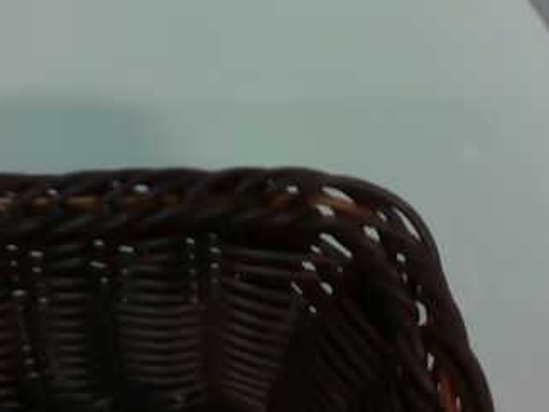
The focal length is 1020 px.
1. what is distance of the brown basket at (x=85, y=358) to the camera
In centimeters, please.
38.4 centimeters
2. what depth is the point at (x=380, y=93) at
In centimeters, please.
52.1 centimeters
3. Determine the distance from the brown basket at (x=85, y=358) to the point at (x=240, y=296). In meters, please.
0.067 meters
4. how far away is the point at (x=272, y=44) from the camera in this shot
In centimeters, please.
54.3 centimeters
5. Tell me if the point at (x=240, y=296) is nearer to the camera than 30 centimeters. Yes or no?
No
